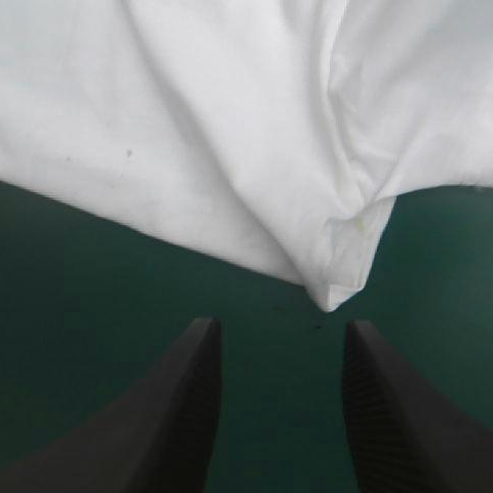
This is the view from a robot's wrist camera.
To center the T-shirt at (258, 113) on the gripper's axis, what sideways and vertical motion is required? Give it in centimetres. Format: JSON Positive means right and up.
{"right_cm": -1, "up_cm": 4}
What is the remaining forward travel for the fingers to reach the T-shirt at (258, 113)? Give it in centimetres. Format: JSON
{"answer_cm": 10}
